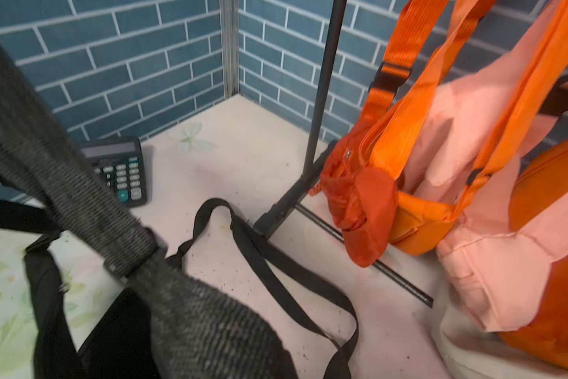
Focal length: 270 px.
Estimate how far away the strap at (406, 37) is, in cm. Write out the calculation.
Actual size ≈ 3.7 cm
Edge pixels: (394, 30), (422, 46)
Size in the image = sqrt((422 - 394)^2 + (46 - 30)^2) = 32 px
Depth = focal length * actual size / size in the image = 270 * 3.7 / 32 = 31.2 cm
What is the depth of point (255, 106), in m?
0.725
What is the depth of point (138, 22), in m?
0.512
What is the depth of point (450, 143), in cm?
26.0
